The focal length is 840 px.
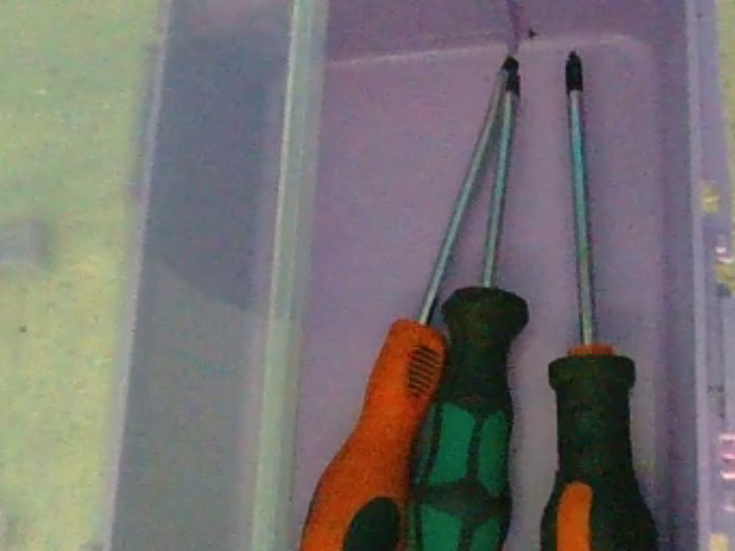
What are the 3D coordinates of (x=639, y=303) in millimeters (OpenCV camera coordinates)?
(84, 9, 262)

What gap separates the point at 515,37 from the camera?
0.952 ft

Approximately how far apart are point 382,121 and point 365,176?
21 mm

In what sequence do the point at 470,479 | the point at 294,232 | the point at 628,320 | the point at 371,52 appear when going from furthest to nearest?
1. the point at 371,52
2. the point at 628,320
3. the point at 470,479
4. the point at 294,232

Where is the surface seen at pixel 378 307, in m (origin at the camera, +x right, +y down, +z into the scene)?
(0.003, 0.011, 0.285)

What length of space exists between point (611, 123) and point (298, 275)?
136 mm

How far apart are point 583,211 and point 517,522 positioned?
99mm

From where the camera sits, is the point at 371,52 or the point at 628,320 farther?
the point at 371,52

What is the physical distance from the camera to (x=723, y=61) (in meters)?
0.28

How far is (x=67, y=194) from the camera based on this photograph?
13.24 inches

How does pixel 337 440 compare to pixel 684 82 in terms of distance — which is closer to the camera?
pixel 684 82

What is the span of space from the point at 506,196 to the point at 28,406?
0.20m

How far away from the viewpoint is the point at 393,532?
24.3 cm

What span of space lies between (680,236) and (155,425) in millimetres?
155

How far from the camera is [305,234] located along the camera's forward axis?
0.670 ft

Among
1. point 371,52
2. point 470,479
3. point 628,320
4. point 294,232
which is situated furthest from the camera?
point 371,52

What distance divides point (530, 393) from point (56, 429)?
17.6cm

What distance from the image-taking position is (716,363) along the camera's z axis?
0.19 metres

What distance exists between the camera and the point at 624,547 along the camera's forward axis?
0.22m

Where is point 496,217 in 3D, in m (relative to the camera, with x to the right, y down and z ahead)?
(0.042, -0.018, 0.276)

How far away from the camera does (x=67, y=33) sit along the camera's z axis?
0.878 ft

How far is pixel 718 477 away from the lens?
0.18 meters

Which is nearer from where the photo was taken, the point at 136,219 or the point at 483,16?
the point at 136,219
